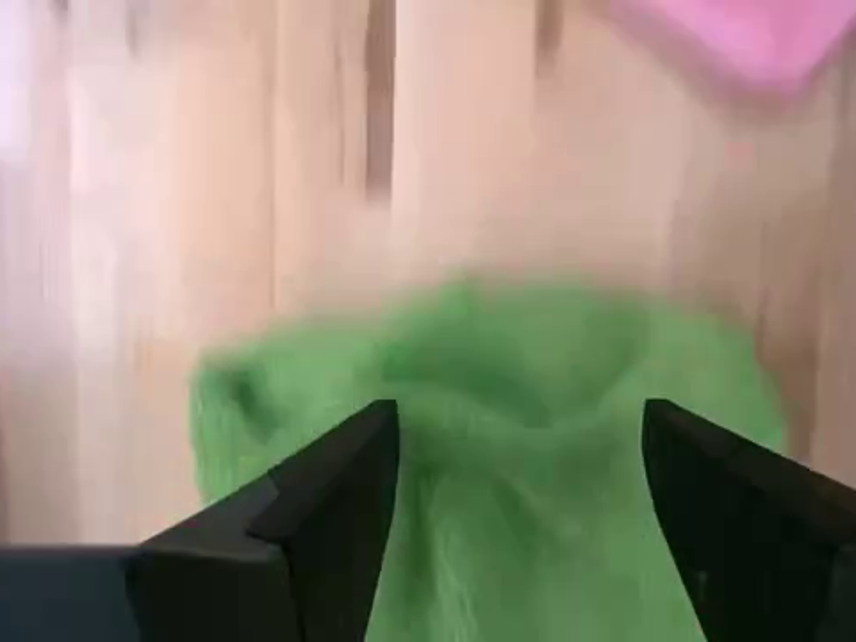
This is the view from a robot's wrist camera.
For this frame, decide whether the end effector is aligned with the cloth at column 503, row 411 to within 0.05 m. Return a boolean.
True

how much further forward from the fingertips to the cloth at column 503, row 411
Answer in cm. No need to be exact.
Approx. 7 cm.

